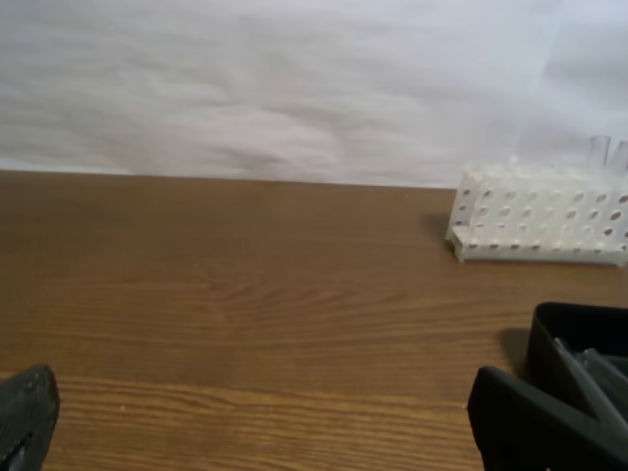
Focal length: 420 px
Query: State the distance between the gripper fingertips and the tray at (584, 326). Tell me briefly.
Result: That's about 0.346 m.
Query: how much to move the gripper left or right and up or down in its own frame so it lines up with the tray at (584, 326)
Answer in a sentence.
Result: The gripper should go 0.248 m to the right and 0.135 m down.
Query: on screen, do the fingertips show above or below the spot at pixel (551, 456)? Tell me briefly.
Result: The fingertips appear above the spot at pixel (551, 456) in the camera image.
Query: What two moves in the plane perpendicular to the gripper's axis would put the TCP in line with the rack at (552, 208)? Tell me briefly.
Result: Shift 0.286 m to the right and 0.089 m down.
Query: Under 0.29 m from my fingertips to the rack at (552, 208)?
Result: no
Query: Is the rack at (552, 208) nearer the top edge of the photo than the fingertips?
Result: Yes.
